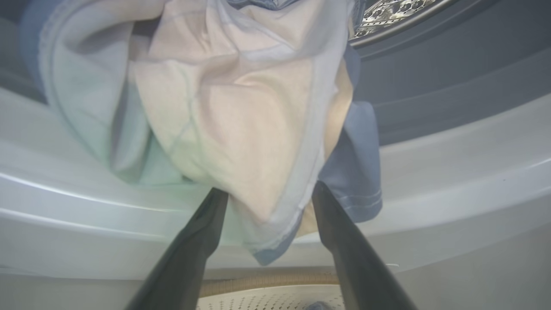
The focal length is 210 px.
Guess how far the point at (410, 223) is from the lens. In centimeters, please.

around 14.6 centimeters

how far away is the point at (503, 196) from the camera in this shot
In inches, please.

around 5.0 inches

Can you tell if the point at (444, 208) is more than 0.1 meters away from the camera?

yes

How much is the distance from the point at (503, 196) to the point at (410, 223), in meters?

around 0.058 meters

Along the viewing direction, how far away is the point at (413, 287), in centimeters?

around 35.3 centimeters

